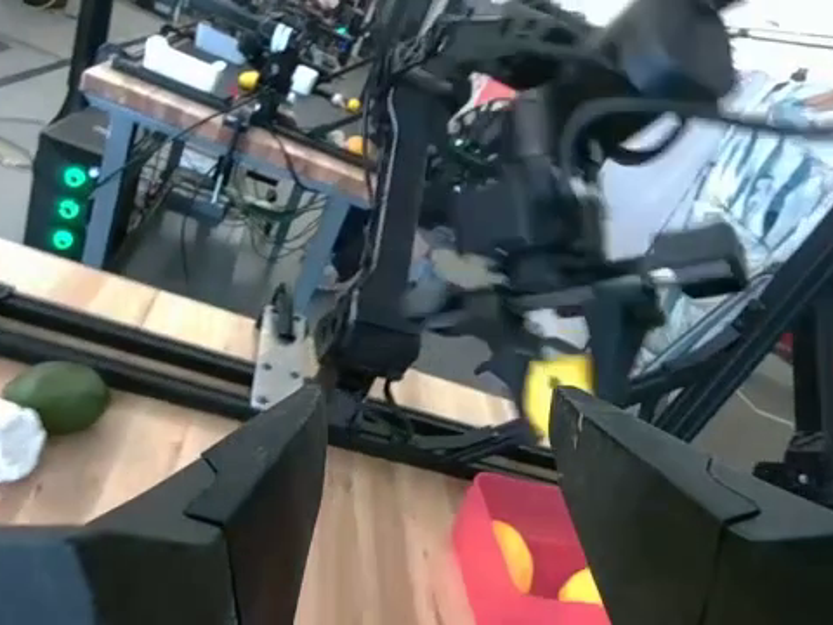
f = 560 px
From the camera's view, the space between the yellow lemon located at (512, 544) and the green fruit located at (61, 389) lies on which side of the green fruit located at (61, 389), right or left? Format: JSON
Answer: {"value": "right"}
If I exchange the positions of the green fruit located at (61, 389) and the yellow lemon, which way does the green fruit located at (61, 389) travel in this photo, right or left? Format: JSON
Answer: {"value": "right"}
